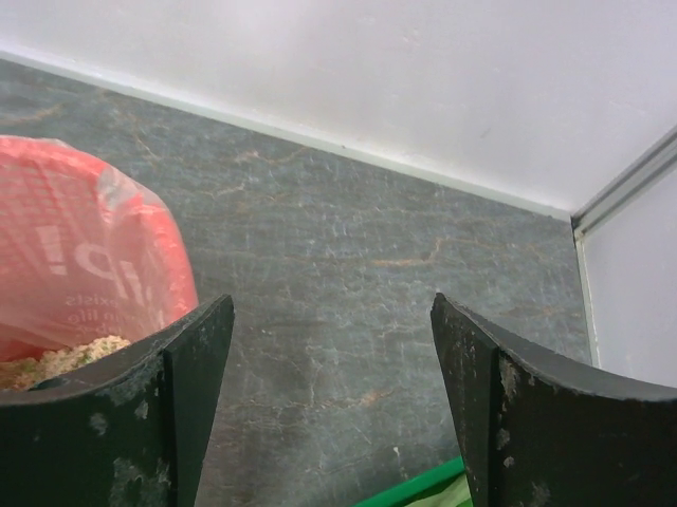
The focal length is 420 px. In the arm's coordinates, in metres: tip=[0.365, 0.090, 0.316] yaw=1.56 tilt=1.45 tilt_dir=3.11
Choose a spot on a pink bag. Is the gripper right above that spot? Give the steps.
Pink bag: pixel (95, 266)
Going straight down, the gripper lands at: (277, 438)
Offset right in the image ≈ -0.156 m
Offset up in the image ≈ 0.101 m
Image right, in the arm's axes = (cos(yaw), sin(yaw)) = (cos(1.56), sin(1.56)) = (0.011, 1.000)
Image up, in the arm's axes = (-sin(yaw), cos(yaw)) = (-1.000, 0.011)
Move = offset right × image right + offset up × image up = -0.156 × (0.011, 1.000) + 0.101 × (-1.000, 0.011) = (-0.103, -0.155) m
Target = tip + move = (0.365, 0.090) + (-0.103, -0.155) = (0.262, -0.065) m
Length of the move = √((-0.103)² + (-0.155)²) = 0.186 m
Lined up (within 0.02 m)? 0.186 ≥ 0.02, so no
